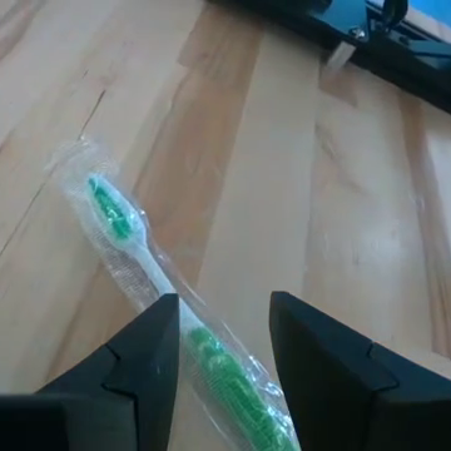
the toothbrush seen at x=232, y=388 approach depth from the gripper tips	0.006 metres
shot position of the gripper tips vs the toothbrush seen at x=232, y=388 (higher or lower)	higher
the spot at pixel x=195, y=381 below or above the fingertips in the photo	below
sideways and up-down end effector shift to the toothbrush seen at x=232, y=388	right: 0.003 metres / down: 0.035 metres
